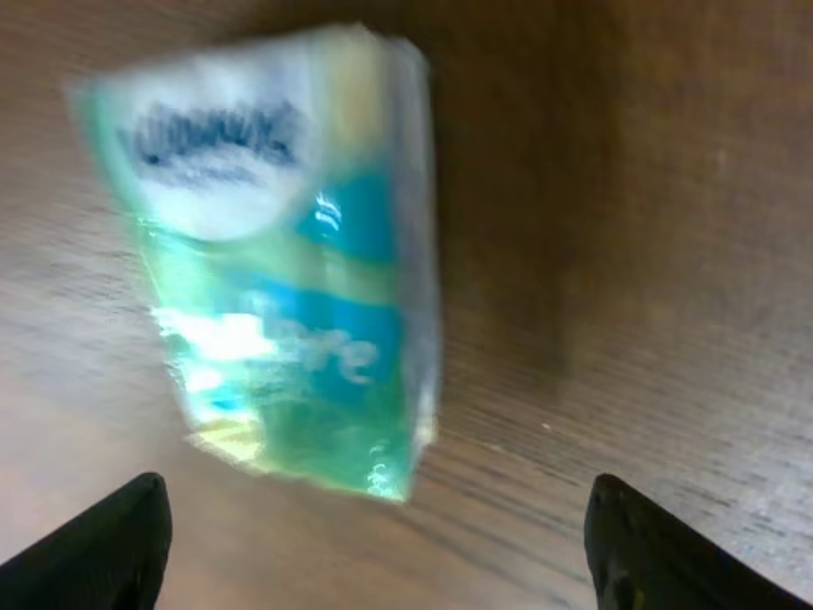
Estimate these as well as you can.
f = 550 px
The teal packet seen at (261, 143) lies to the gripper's left.
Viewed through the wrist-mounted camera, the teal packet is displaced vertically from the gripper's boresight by 60 millimetres up.
